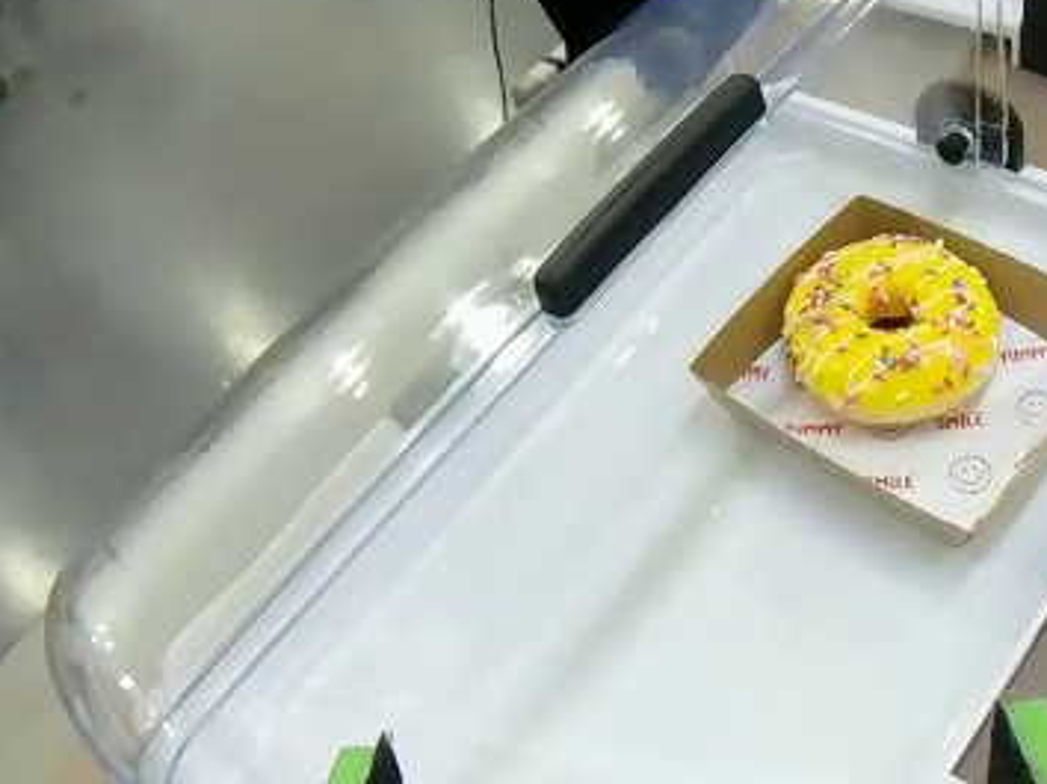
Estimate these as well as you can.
1. Jaw opening for the yellow donut @ <891, 323>? Report lengths in millimeters.
90 millimetres
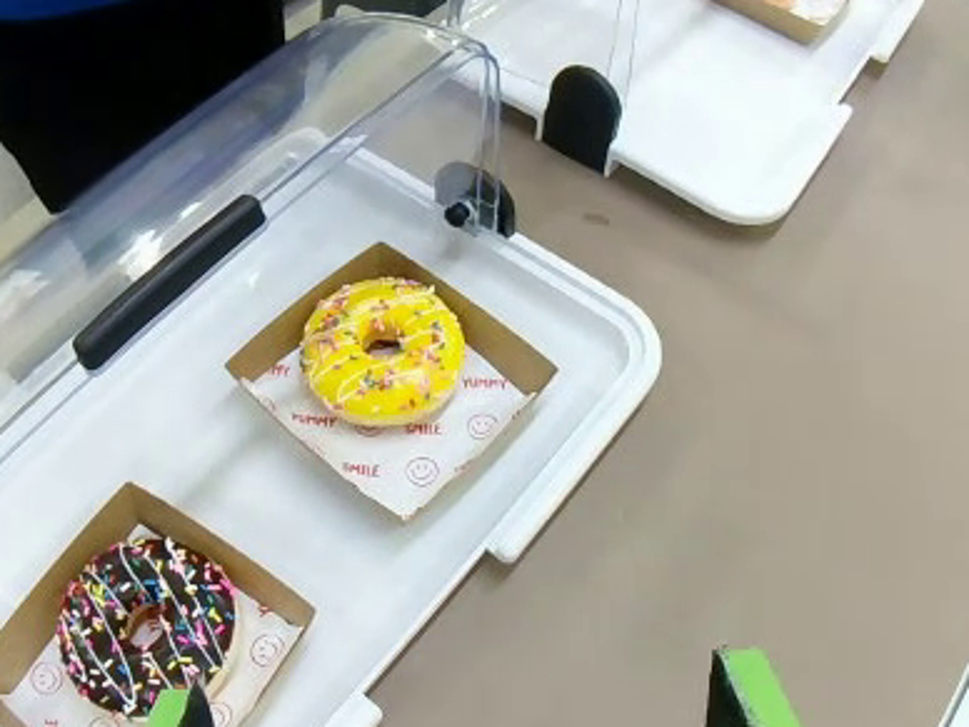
2. Jaw opening for the donut @ <383, 343>? Report lengths in millimeters.
90 millimetres
